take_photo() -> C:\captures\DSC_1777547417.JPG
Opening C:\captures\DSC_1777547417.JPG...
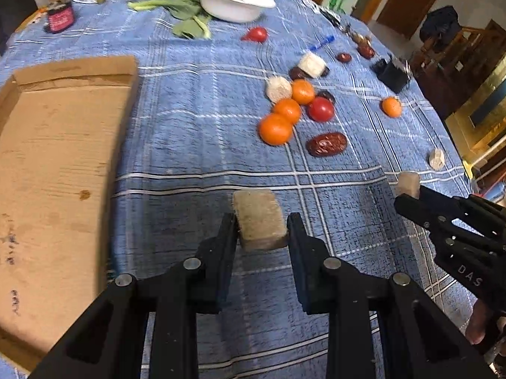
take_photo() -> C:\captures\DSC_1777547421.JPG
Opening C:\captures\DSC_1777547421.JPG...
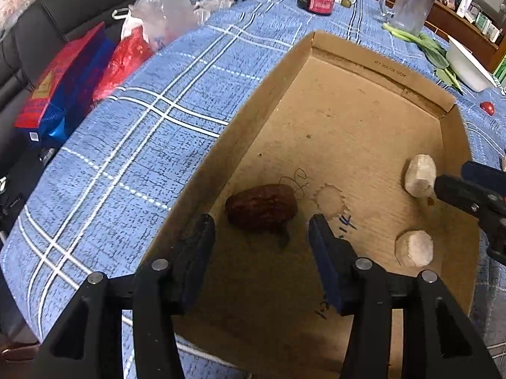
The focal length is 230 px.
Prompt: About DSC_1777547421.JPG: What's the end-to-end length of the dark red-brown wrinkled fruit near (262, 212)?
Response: 1.8 inches

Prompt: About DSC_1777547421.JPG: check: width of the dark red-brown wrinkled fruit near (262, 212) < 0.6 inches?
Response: no

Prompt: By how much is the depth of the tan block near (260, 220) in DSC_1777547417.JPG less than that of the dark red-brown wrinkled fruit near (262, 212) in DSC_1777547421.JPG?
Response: 1.2 inches

